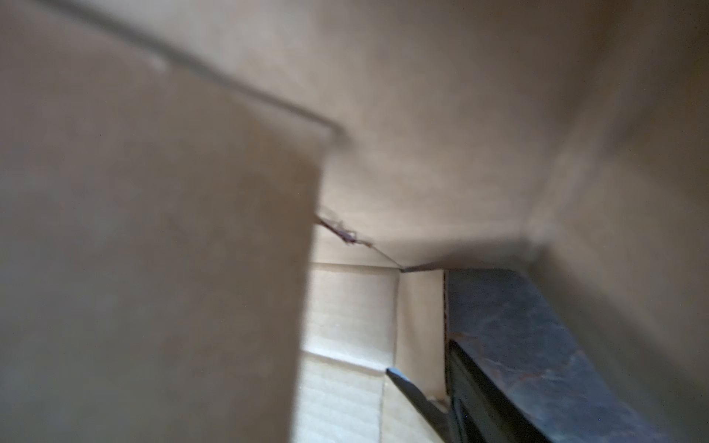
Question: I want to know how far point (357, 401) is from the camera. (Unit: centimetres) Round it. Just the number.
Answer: 13

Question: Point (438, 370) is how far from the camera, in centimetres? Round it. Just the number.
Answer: 11

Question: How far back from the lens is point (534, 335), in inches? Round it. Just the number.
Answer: 4

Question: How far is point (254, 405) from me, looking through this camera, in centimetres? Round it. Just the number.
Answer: 6

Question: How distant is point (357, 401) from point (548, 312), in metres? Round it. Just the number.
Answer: 0.10

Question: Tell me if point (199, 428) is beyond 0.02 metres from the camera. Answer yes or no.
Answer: Yes

